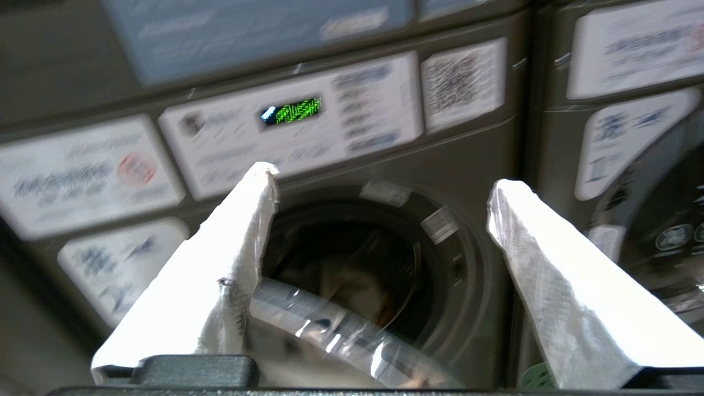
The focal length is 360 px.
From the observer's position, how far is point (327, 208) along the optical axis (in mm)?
488

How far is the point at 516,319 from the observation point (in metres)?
0.756

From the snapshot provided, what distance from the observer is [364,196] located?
1.606ft
